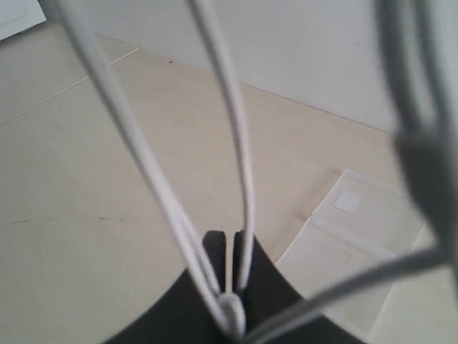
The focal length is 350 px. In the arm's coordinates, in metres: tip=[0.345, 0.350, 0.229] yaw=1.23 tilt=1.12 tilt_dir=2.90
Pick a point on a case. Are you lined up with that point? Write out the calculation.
Case: pixel (358, 251)
Spot straight below the gripper: below the image
Gap right in the image ≈ 0.102 m
Gap up in the image ≈ 0.140 m
Image right, in the arm's axes = (cos(yaw), sin(yaw)) = (cos(1.23), sin(1.23)) = (0.334, 0.942)
Image up, in the arm's axes = (-sin(yaw), cos(yaw)) = (-0.942, 0.334)
Move = gap right · image right + gap up · image up = 0.102 · (0.334, 0.942) + 0.140 · (-0.942, 0.334) = (-0.098, 0.143) m
Target = tip + move = (0.345, 0.350) + (-0.098, 0.143) = (0.247, 0.493) m
Distance to move = √((-0.098)² + 0.143²) = 0.173 m
Lined up (within 0.02 m)? 0.173 ≥ 0.02, so no
